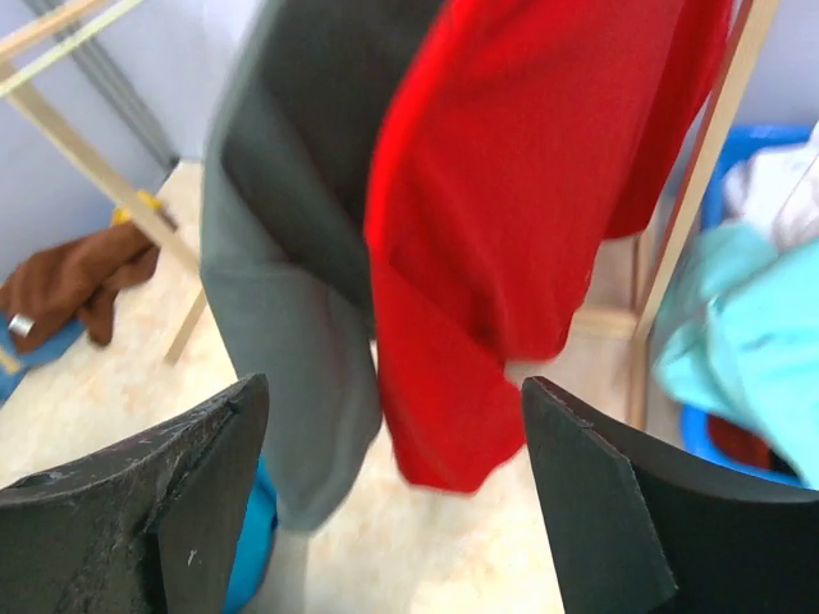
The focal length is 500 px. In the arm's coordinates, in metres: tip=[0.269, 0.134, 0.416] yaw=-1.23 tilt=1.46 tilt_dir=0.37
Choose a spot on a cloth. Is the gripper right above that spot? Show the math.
Cloth: pixel (493, 207)
Where the gripper would land: (493, 559)
Gap right in the image ≈ 0.035 m
Gap up in the image ≈ 0.093 m
Image right, in the arm's axes = (cos(yaw), sin(yaw)) = (cos(-1.23), sin(-1.23)) = (0.334, -0.942)
Image up, in the arm's axes = (-sin(yaw), cos(yaw)) = (0.942, 0.334)
Move = gap right * image right + gap up * image up = 0.035 * (0.334, -0.942) + 0.093 * (0.942, 0.334) = (0.099, -0.002) m
Goal = tip + move = (0.269, 0.134) + (0.099, -0.002) = (0.368, 0.132) m
Length of the move = sqrt(0.099^2 + (-0.002)^2) = 0.099 m
Lined up (within 0.02 m)? 0.099 >= 0.02, so no
